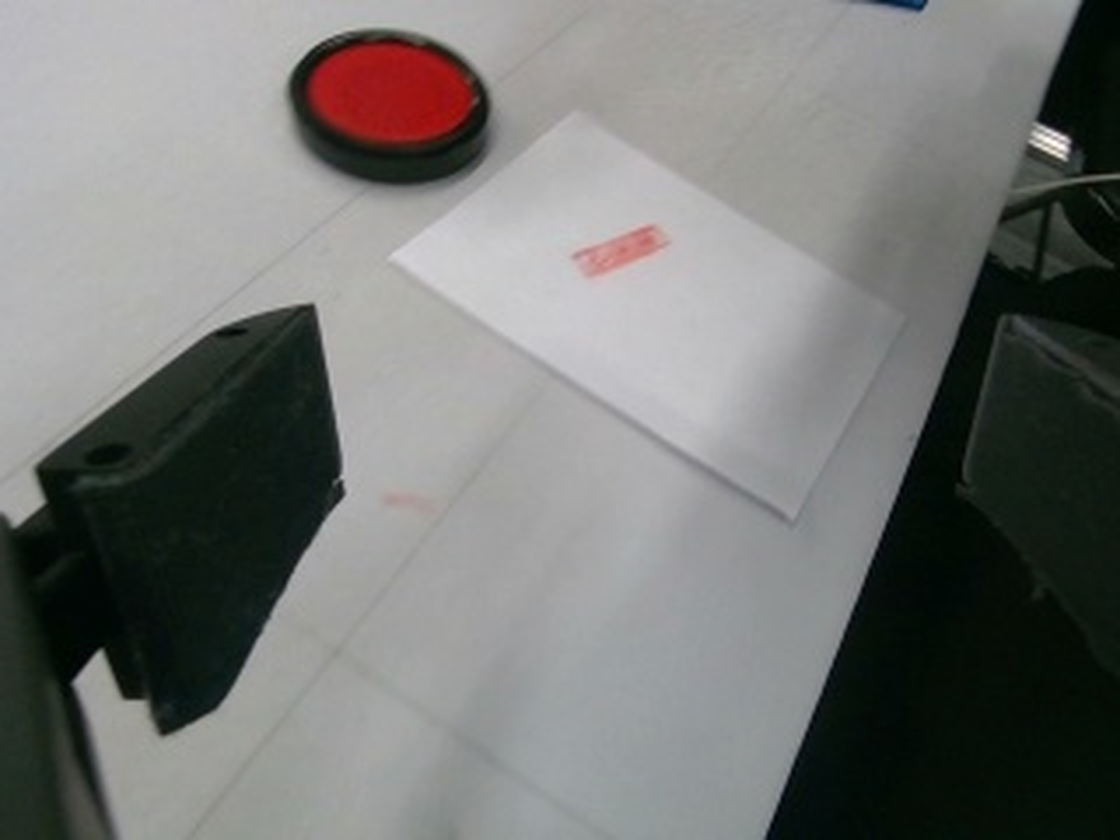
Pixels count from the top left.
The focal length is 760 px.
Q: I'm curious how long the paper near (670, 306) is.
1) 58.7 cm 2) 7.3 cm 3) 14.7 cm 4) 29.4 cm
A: 3
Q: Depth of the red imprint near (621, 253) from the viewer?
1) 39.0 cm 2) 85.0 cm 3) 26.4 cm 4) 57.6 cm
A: 3
